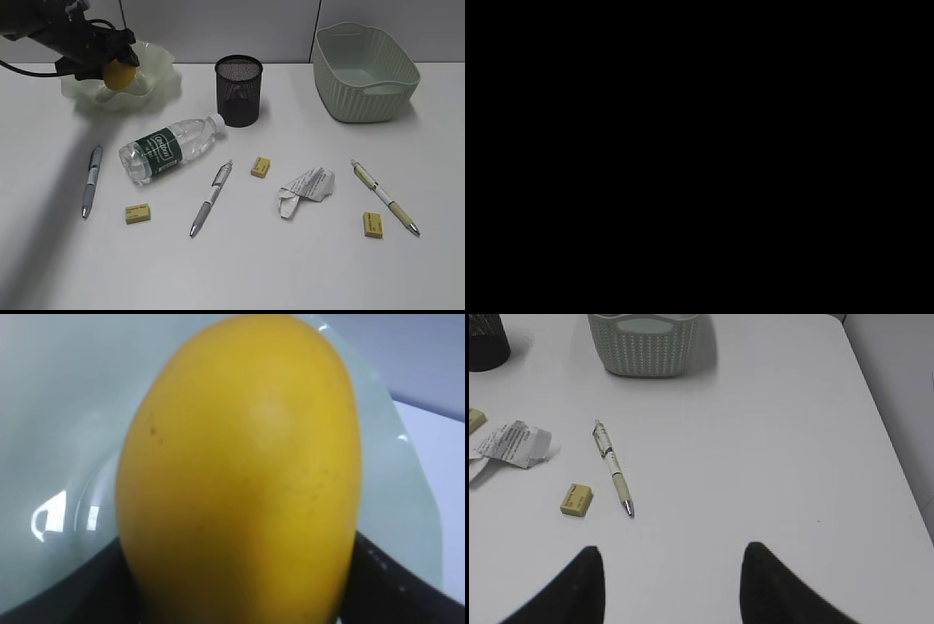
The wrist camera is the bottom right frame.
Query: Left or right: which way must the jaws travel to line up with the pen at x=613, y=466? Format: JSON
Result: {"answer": "left"}
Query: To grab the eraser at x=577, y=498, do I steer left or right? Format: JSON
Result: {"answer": "left"}
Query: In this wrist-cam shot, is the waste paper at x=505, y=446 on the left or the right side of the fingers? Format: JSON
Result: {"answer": "left"}
